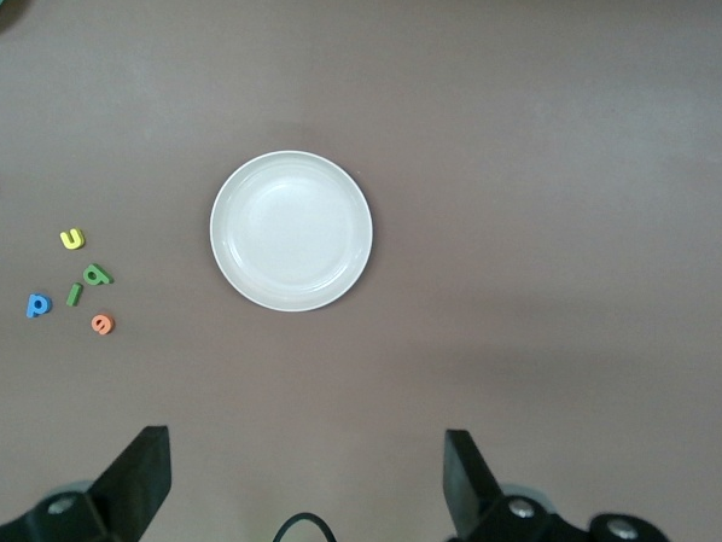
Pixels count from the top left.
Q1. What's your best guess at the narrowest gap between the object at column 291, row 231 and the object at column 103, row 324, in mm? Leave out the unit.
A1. 171

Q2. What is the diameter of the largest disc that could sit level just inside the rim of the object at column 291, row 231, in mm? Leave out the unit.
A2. 187

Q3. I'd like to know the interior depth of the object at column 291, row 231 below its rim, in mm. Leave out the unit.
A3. 18

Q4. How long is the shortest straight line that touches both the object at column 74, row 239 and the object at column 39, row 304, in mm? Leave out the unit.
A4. 74

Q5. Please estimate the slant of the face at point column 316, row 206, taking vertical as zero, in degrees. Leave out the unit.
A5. 89

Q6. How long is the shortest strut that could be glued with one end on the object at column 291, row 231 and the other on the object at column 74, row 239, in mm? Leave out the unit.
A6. 170

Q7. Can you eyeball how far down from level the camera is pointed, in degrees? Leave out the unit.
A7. 79

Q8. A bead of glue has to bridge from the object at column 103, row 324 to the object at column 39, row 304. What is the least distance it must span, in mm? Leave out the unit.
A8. 56

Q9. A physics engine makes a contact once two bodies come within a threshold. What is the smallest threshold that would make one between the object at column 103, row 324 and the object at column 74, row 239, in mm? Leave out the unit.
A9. 90

